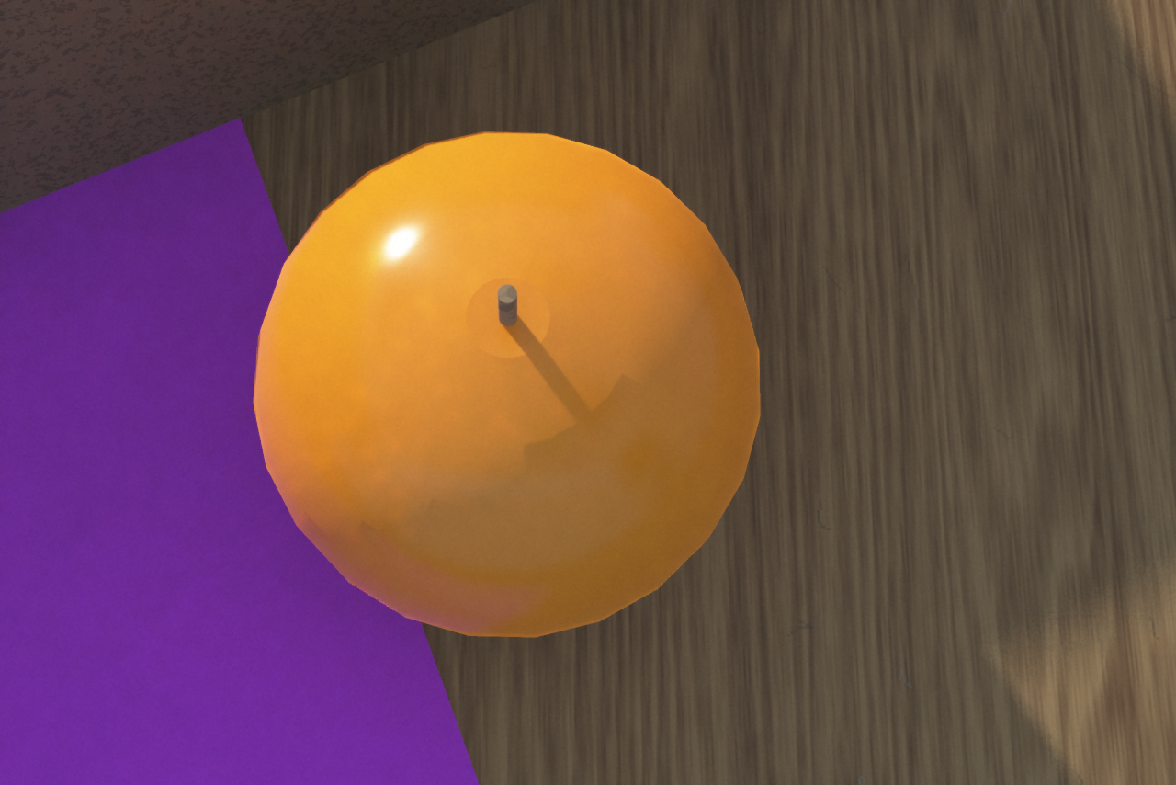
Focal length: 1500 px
Compare the depth of the surface at (501, 449) and the surface at (1041, 439). Which is farther?
Answer: The surface at (1041, 439)
Camera-to-surface at (70, 16) range? In centimetres, please. Roughly is fine.
Answer: ~23 cm
What's the distance to the surface at (879, 781) from the camera position? In centimetres, please. Roughly is fine.
Answer: ~26 cm
i need the depth for the surface at (1088, 579)
In centimetres, please. Roughly is fine.
Answer: ~27 cm
The surface at (59, 76) is how far from the camera? In centimetres, please. Roughly is fine.
Answer: ~24 cm
The surface at (1003, 715) — depth? In centimetres, please. Roughly is fine.
Answer: ~26 cm
need distance the surface at (1088, 579) to the surface at (1003, 715)
In centimetres, please. Roughly is fine.
Answer: ~3 cm
